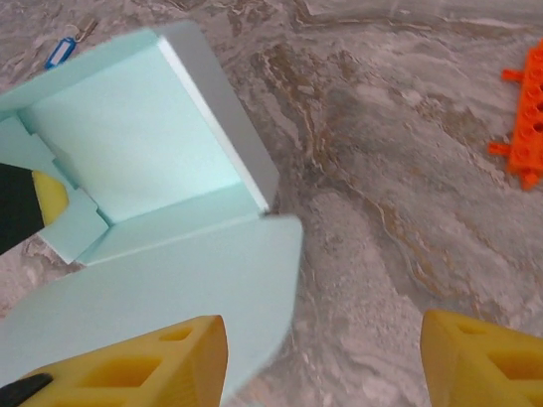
One statement says the orange brick located at [538, 109] is right of the image centre; another says it is left. Which should be rejected, the second or the first? -> the second
If a grasp were aimed at the exact centre of this view, on which side of the orange brick located at [538, 109] would the gripper close, right or left? -> left
